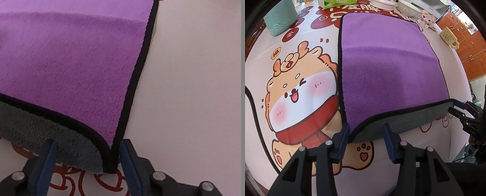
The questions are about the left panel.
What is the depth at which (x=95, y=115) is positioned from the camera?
0.145 metres

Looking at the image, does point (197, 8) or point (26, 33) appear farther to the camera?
point (197, 8)

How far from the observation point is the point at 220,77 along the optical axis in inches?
6.54

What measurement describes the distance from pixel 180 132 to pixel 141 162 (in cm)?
6.6

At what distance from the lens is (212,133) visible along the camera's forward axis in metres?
0.142

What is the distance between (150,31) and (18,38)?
166 mm

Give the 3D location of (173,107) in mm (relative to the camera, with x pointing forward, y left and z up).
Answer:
(152, -49, -9)

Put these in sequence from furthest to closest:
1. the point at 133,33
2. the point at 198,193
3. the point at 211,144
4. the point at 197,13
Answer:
1. the point at 197,13
2. the point at 133,33
3. the point at 211,144
4. the point at 198,193

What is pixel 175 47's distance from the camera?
180 millimetres

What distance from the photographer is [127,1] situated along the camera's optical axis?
0.208 meters

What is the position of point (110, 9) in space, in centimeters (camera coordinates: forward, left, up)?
(20.1, 0.9, 11.5)

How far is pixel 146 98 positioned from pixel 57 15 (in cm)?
16.0

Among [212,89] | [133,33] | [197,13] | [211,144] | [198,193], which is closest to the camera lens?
[198,193]

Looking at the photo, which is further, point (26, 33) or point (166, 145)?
point (26, 33)

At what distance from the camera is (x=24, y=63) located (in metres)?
0.167

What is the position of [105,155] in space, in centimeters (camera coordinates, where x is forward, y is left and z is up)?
(11.6, 1.0, -4.1)

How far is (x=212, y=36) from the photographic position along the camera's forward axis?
190mm

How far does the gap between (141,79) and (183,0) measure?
0.165 m

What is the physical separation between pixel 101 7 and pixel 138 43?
0.257 ft

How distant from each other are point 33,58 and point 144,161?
15.7cm

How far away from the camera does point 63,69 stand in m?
0.164

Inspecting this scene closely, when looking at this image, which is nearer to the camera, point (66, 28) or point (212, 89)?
point (212, 89)

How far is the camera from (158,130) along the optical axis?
0.471 feet
